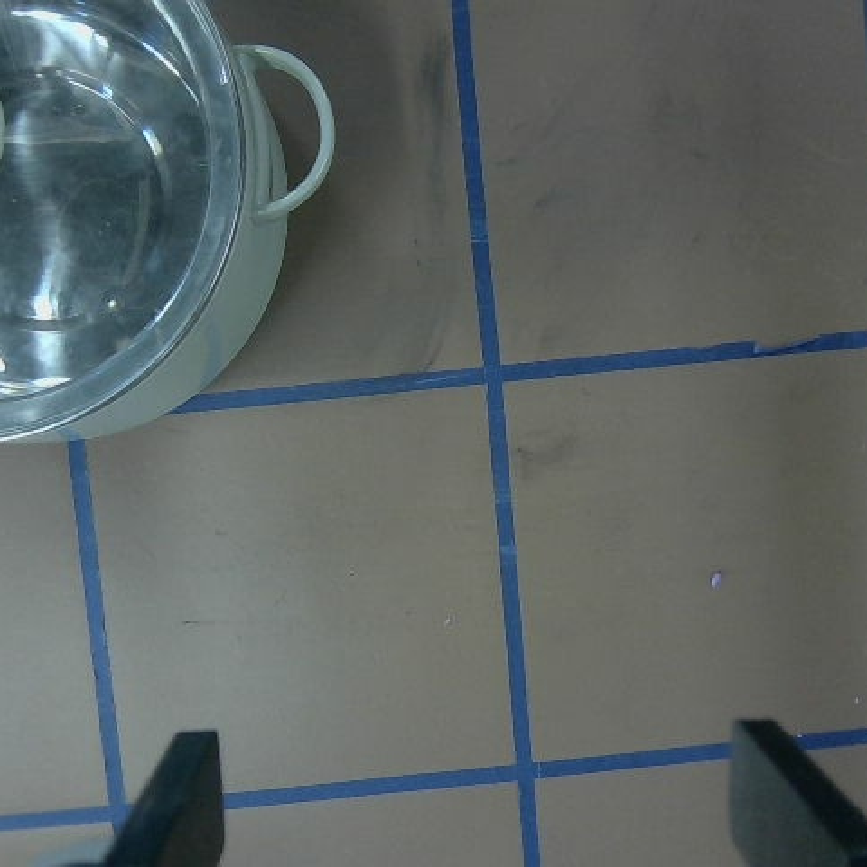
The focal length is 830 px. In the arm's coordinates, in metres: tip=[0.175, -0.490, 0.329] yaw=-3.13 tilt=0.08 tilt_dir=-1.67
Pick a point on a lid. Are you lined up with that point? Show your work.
Lid: at (47, 253)
Going straight down, the gripper lands at: (425, 525)
Gap right in the image ≈ -0.182 m
Gap up in the image ≈ 0.145 m
Image right, in the arm's axes = (cos(yaw), sin(yaw)) = (cos(-3.13), sin(-3.13)) = (-1.000, -0.012)
Image up, in the arm's axes = (-sin(yaw), cos(yaw)) = (0.012, -1.000)
Move = gap right × image right + gap up × image up = -0.182 × (-1.000, -0.012) + 0.145 × (0.012, -1.000) = (0.184, -0.143) m
Target = tip + move = (0.175, -0.490) + (0.184, -0.143) = (0.359, -0.633) m
Distance to move = √(0.184² + (-0.143)²) = 0.233 m
Lined up (within 0.02 m)? 0.233 ≥ 0.02, so no
